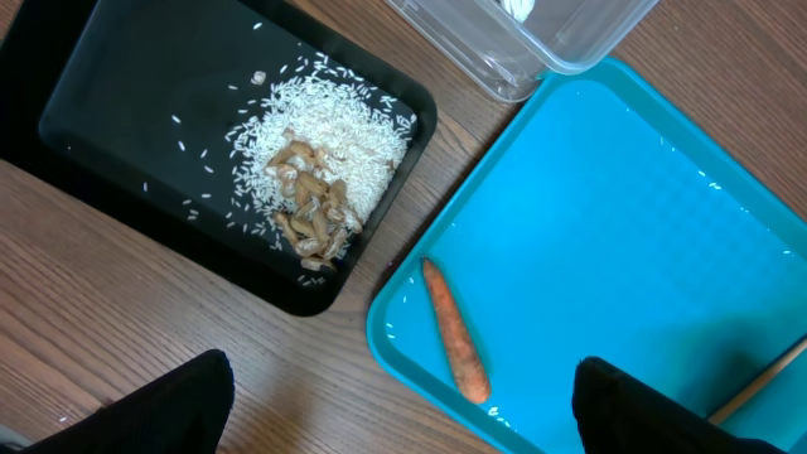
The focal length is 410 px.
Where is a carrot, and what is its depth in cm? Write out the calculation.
Location: (469, 373)
Edges: (423, 260), (480, 402)
Apparent size = √((480 − 423)² + (402 − 260)²) = 153 px
True size ≈ 12.2 cm
Distance = focal length × true size ÷ apparent size = 410 × 12.2 ÷ 153 = 32.7 cm
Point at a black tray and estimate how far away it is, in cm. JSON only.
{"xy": [85, 163], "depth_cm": 31.0}
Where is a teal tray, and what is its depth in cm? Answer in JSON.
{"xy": [618, 250], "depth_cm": 34.3}
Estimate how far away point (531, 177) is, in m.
0.331
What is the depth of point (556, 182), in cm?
33.2
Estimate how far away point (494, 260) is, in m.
0.338
